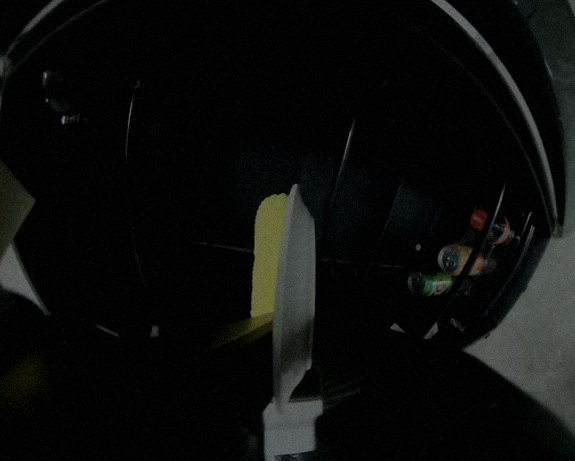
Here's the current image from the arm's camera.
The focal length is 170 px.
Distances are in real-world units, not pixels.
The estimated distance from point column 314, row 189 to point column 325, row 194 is 28 mm.
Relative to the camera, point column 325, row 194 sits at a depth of 357 mm.
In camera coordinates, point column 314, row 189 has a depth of 354 mm.
